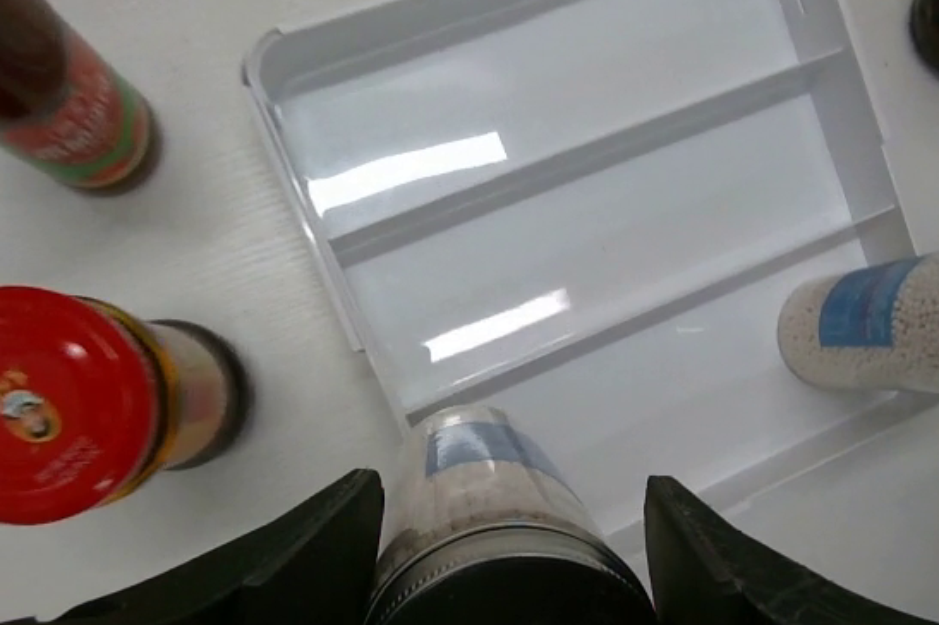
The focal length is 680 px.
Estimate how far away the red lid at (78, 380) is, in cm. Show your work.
Actual size ~ 5.9 cm
Endpoints: (78, 301), (78, 512)
Size in the image = 512 - 301 = 211 px
Depth = focal length * actual size / size in the image = 680 * 5.9 / 211 = 19.0 cm
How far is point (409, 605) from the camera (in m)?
0.107
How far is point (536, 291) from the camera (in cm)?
33.3
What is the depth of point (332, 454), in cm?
32.6
